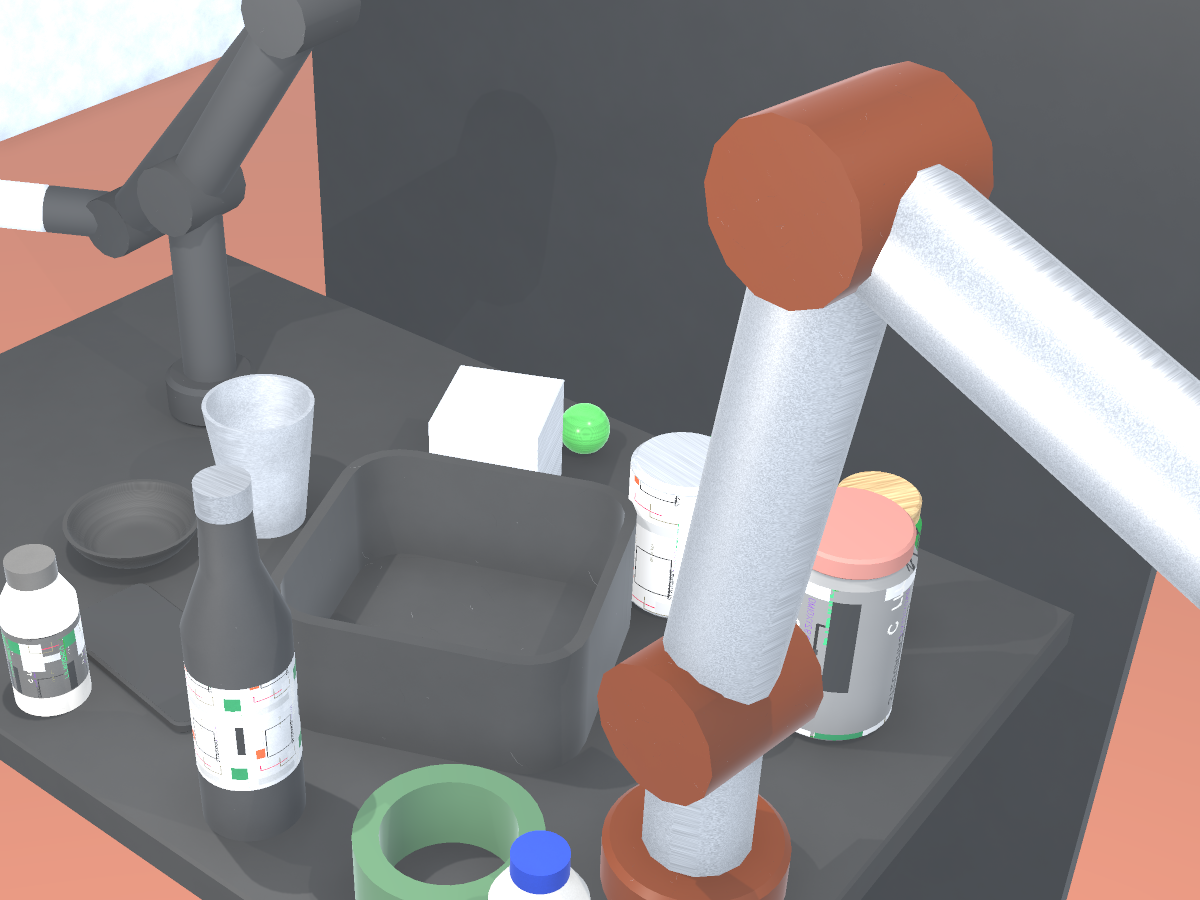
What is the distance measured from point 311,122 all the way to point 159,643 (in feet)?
8.306

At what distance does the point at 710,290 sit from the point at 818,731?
1.635ft

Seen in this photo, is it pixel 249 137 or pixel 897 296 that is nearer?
pixel 897 296

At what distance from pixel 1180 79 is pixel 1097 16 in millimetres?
70

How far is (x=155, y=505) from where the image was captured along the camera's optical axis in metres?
1.225

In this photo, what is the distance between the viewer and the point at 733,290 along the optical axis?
1424 mm

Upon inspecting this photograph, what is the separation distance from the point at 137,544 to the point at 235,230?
6.385 feet

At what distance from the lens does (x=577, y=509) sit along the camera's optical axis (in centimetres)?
114.5

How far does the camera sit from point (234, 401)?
121.4 centimetres

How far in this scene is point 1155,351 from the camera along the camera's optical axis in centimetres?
62.7

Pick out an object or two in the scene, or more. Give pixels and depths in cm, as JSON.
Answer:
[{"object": "bin", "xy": [461, 587], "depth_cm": 117.3}, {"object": "bottle", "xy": [42, 634], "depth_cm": 102.0}]

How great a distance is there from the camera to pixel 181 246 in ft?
4.138

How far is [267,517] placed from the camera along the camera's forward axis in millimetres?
1204

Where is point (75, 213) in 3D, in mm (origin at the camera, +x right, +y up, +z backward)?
(-452, 204, -1459)

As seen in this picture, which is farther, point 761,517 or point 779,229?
point 761,517

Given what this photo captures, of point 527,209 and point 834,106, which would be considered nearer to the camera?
point 834,106

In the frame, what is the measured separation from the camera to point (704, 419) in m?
1.507

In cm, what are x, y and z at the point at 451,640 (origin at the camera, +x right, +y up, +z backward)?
(-9.9, -12.7, -112.5)
